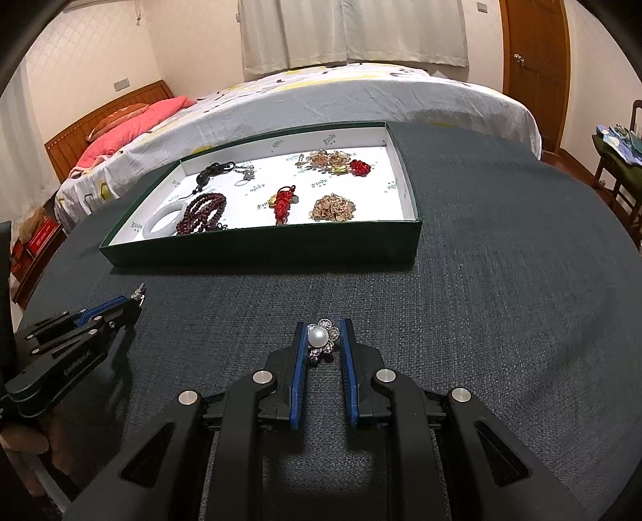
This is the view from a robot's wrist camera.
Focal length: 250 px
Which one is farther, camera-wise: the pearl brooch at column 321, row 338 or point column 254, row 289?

Point column 254, row 289.

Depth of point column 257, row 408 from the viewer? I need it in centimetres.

6.1cm.

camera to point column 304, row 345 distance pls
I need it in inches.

3.9in.

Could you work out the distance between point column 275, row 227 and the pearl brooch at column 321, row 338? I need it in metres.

0.074m.

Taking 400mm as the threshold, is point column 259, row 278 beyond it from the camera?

No.

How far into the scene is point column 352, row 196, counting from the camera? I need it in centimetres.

22.0cm.

